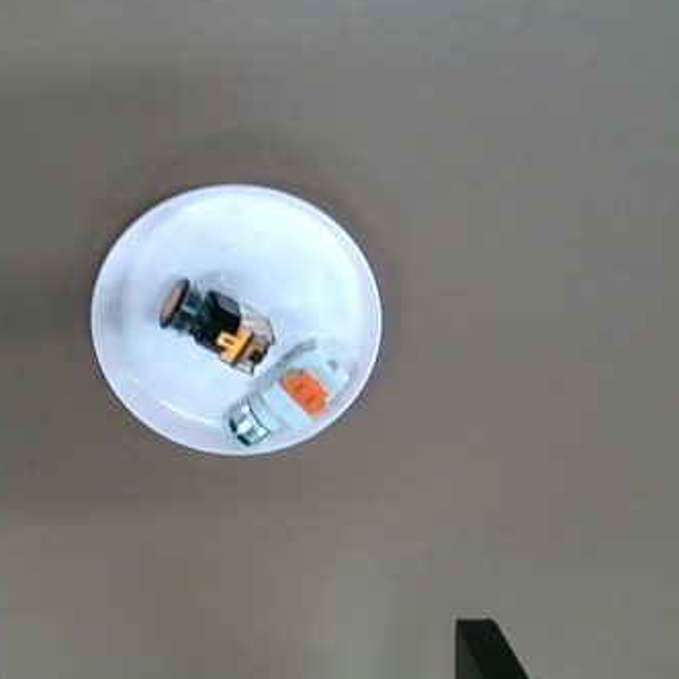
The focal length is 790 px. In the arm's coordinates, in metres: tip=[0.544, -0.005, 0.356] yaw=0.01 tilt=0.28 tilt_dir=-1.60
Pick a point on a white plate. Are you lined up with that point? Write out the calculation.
White plate: at (258, 244)
Where the gripper would land: (255, 225)
Error right in the picture ~ 0.002 m
Error up in the picture ~ -0.012 m
Picture right, in the arm's axes = (cos(yaw), sin(yaw)) = (cos(0.01), sin(0.01)) = (1.000, 0.010)
Picture up, in the arm's axes = (-sin(yaw), cos(yaw)) = (-0.010, 1.000)
Move = error right * picture right + error up * picture up = 0.002 * (1.000, 0.010) + (-0.012) * (-0.010, 1.000) = (0.002, -0.012) m
Goal = tip + move = (0.544, -0.005) + (0.002, -0.012) = (0.546, -0.017) m
Distance to move = sqrt(0.002**2 + (-0.012)**2) = 0.012 m
Lined up (within 0.02 m)? 0.012 < 0.02, so yes
